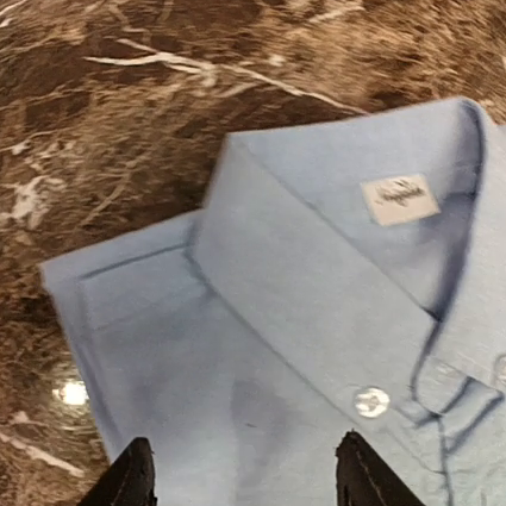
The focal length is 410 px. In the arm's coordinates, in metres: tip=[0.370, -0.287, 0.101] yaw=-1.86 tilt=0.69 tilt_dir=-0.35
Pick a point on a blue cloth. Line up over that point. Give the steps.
Blue cloth: at (230, 326)
Spot straight below the gripper: (239, 419)
Offset right in the image ≈ -0.003 m
Offset up in the image ≈ 0.036 m
Image right, in the arm's axes = (cos(yaw), sin(yaw)) = (cos(-1.86), sin(-1.86)) = (-0.285, -0.958)
Image up, in the arm's axes = (-sin(yaw), cos(yaw)) = (0.958, -0.285)
Move = offset right × image right + offset up × image up = -0.003 × (-0.285, -0.958) + 0.036 × (0.958, -0.285) = (0.035, -0.007) m
New position = tip + move = (0.370, -0.287) + (0.035, -0.007) = (0.405, -0.294) m
Length of the move = √(0.035² + (-0.007)²) = 0.036 m
Lined up before moving (within 0.02 m)? 0.036 ≥ 0.02, so no
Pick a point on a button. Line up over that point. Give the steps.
Button: at (370, 400)
Spot straight below the gripper: (239, 419)
Offset right in the image ≈ 0.051 m
Offset up in the image ≈ 0.005 m
Image right, in the arm's axes = (cos(yaw), sin(yaw)) = (cos(-1.86), sin(-1.86)) = (-0.285, -0.958)
Image up, in the arm's axes = (-sin(yaw), cos(yaw)) = (0.958, -0.285)
Move = offset right × image right + offset up × image up = 0.051 × (-0.285, -0.958) + 0.005 × (0.958, -0.285) = (-0.010, -0.050) m
New position = tip + move = (0.370, -0.287) + (-0.010, -0.050) = (0.360, -0.337) m
Length of the move = √((-0.010)² + (-0.050)²) = 0.051 m
Lined up before moving (within 0.02 m)? 0.051 ≥ 0.02, so no
